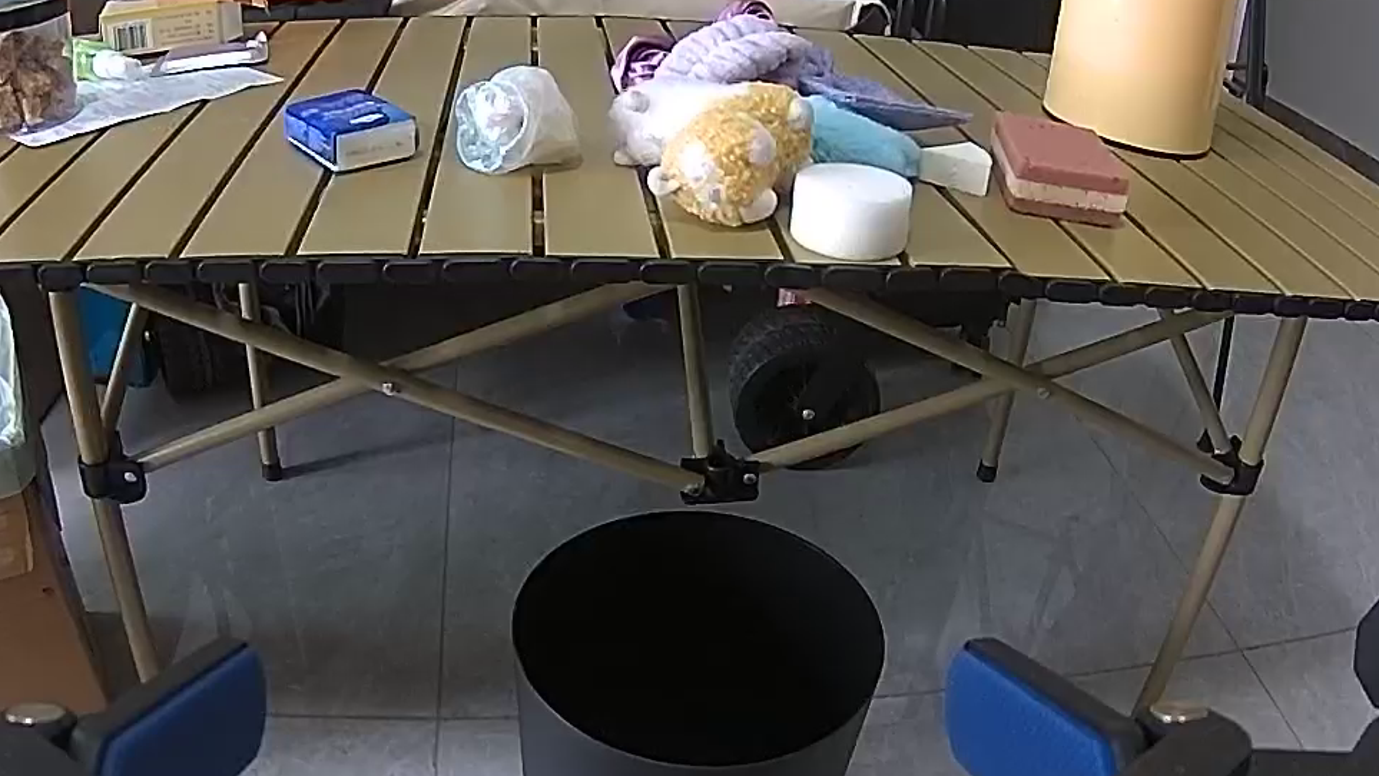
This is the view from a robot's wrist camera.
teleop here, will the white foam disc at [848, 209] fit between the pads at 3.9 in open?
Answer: yes
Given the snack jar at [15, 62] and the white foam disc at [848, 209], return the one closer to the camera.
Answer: the white foam disc
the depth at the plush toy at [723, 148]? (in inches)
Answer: 20.3 in
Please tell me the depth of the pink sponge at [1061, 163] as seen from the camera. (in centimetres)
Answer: 58.0 cm
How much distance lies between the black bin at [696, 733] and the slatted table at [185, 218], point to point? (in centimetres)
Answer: 51.7 cm
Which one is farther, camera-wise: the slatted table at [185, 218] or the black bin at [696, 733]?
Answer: the black bin
